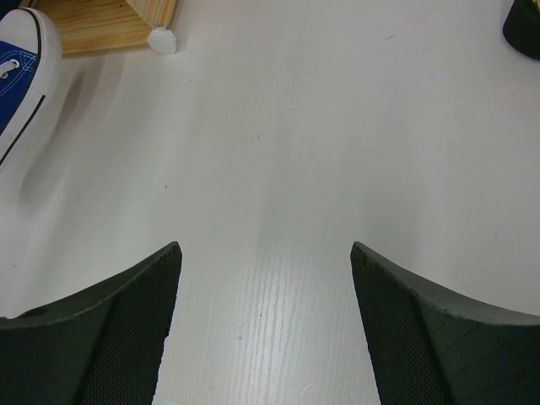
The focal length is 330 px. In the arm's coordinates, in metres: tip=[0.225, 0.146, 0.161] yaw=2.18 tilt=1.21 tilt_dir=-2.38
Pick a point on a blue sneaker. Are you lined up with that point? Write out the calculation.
Blue sneaker: pixel (30, 48)
Where the gripper would land if it went straight down: (328, 277)
Error right in the image ~ -0.300 m
Error up in the image ~ 0.253 m
Image right, in the arm's axes = (cos(yaw), sin(yaw)) = (cos(2.18), sin(2.18)) = (-0.572, 0.820)
Image up, in the arm's axes = (-sin(yaw), cos(yaw)) = (-0.820, -0.572)
Move = error right * image right + error up * image up = -0.300 * (-0.572, 0.820) + 0.253 * (-0.820, -0.572) = (-0.036, -0.391) m
New position = tip + move = (0.225, 0.146) + (-0.036, -0.391) = (0.189, -0.245) m
Length of the move = sqrt((-0.036)**2 + (-0.391)**2) = 0.393 m
Lined up (within 0.02 m)? 0.393 >= 0.02, so no
